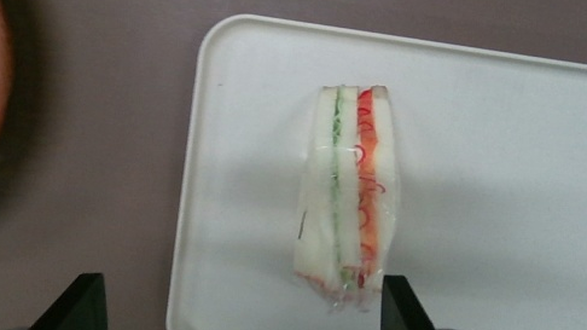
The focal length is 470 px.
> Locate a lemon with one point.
This image doesn't seem to have a lemon in it.
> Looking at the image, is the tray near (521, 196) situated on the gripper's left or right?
Right, no doubt.
